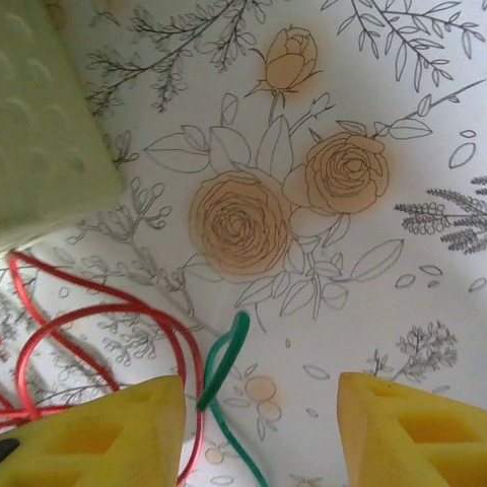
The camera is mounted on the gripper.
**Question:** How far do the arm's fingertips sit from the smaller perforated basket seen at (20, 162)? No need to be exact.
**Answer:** It measures 0.09 m.

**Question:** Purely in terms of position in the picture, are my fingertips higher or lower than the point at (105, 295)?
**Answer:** The fingertips are lower in the picture.

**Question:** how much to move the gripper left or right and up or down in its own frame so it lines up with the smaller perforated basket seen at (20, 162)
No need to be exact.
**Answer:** Shift 0.06 m to the left and 0.05 m up.

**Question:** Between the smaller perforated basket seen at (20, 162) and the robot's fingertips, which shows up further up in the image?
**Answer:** In the image, the smaller perforated basket seen at (20, 162) appears further up.

